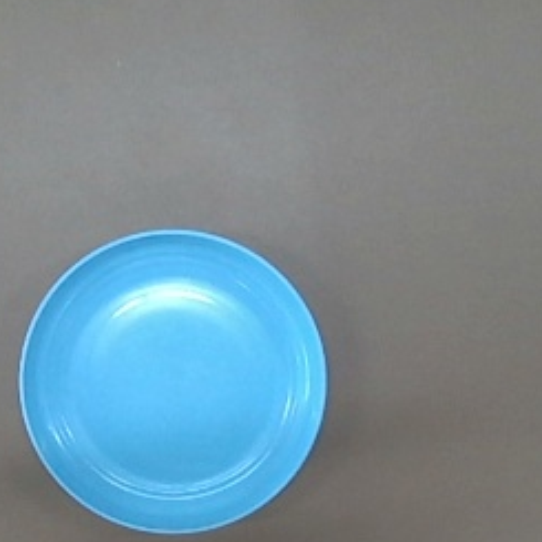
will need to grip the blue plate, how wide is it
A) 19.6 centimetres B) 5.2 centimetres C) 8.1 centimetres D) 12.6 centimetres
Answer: A
